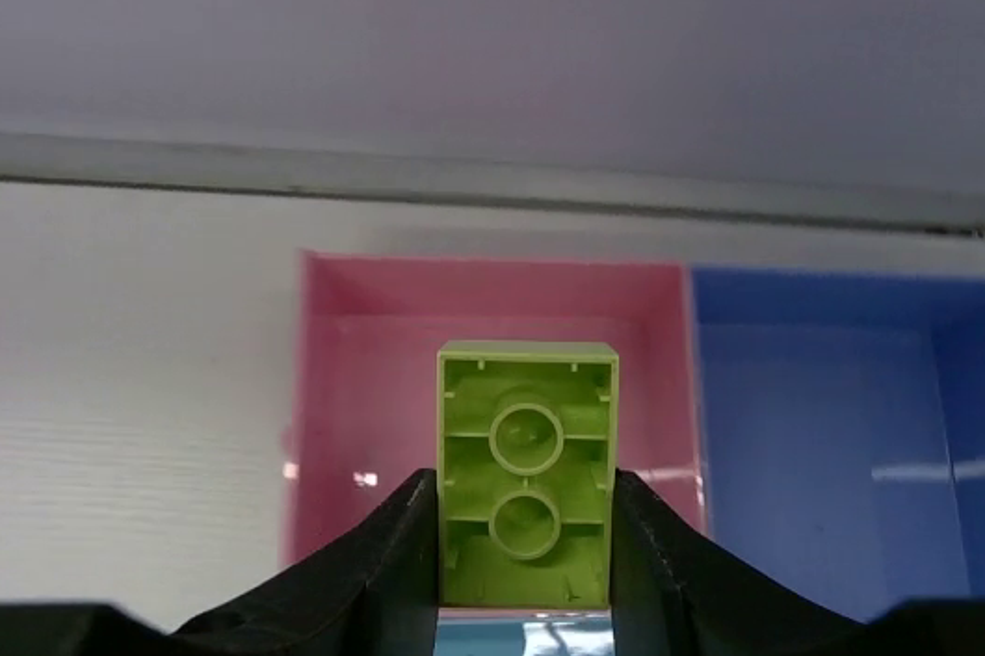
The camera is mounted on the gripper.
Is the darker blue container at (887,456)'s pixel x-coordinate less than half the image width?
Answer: No.
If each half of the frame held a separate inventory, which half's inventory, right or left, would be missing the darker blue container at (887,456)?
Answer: Left.
